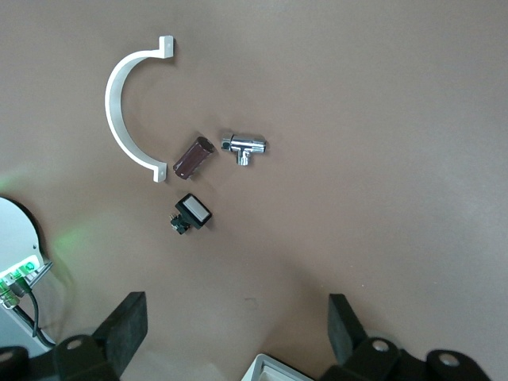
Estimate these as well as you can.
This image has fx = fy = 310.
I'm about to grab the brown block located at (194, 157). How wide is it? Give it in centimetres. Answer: 2.7 centimetres
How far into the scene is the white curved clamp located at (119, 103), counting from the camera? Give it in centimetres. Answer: 45.0 centimetres
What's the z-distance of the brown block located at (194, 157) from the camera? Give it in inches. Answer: 16.8 inches
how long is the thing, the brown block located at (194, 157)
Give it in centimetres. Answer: 6.5 centimetres
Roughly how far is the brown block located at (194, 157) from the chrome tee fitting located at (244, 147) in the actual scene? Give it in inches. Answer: 2.8 inches
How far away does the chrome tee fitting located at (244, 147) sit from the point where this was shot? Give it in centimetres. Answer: 40.7 centimetres
